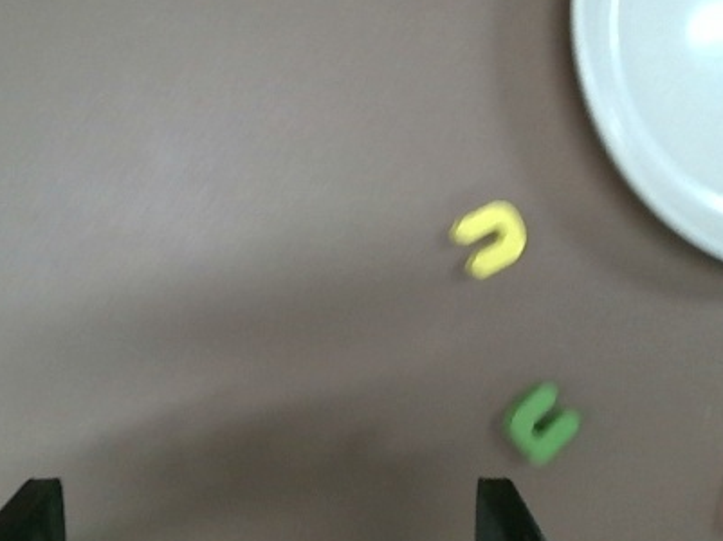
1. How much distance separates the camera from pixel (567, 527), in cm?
It's 29.3 cm away.
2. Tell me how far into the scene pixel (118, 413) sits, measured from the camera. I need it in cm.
Roughly 25.5 cm.
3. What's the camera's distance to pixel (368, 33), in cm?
Somewhere near 26.8 cm.
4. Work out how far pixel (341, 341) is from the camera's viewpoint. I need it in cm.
Estimated at 27.1 cm.
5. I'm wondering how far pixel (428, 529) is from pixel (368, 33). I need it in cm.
Roughly 19.5 cm.
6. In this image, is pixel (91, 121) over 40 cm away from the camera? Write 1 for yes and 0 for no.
0
